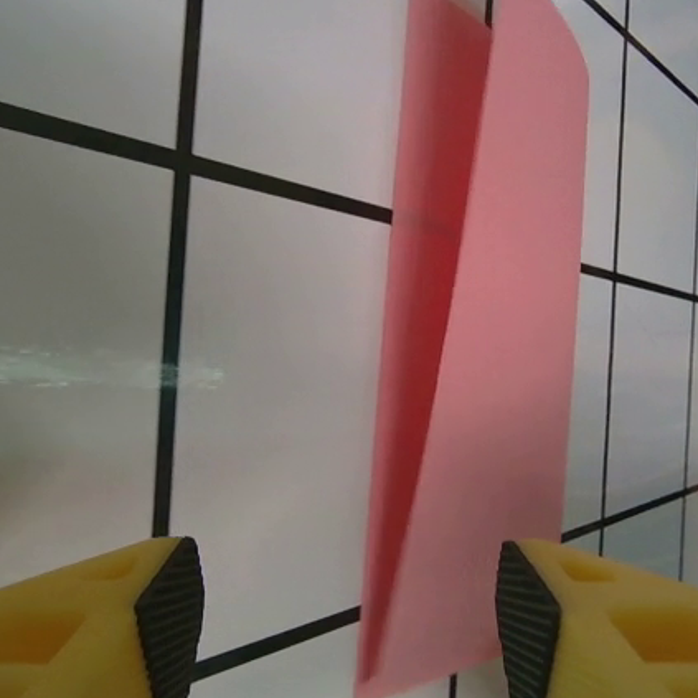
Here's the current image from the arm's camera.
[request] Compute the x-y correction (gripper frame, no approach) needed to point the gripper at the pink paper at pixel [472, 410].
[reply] Right 0.037 m, down 0.034 m
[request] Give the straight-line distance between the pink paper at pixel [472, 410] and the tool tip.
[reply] Approx. 0.107 m
